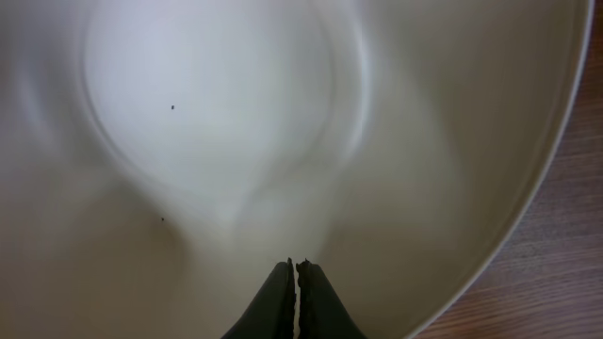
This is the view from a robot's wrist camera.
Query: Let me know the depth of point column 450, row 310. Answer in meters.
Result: I'd say 0.228 m.
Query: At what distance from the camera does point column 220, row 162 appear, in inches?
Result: Roughly 5.9 in.
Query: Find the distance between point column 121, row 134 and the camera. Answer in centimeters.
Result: It's about 14.2 cm away.
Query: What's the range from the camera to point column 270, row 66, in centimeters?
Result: Looks like 14.3 cm.
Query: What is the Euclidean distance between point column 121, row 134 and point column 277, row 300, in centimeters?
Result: Roughly 11.7 cm in a straight line.
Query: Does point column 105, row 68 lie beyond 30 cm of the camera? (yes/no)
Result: no
